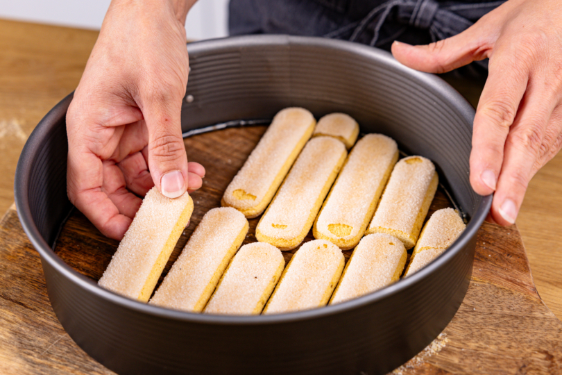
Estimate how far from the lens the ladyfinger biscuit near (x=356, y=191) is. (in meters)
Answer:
0.495 m
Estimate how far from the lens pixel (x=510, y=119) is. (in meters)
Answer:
0.431 m
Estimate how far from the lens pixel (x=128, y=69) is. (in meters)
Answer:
0.467 m
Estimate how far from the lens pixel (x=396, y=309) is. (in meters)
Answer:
0.383 m
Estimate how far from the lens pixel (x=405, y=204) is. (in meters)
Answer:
0.484 m
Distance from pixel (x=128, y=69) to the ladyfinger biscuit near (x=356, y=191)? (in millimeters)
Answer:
164 mm
